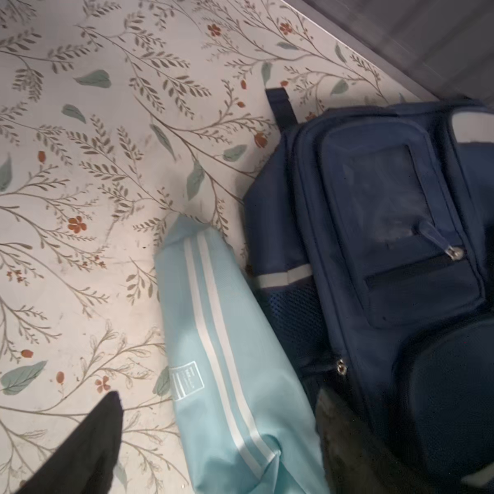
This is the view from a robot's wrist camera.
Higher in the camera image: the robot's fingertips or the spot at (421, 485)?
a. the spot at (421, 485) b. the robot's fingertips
b
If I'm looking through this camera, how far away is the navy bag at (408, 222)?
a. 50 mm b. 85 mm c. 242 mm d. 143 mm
c
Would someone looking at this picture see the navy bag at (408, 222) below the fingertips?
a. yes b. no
b
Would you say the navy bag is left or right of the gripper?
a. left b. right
b
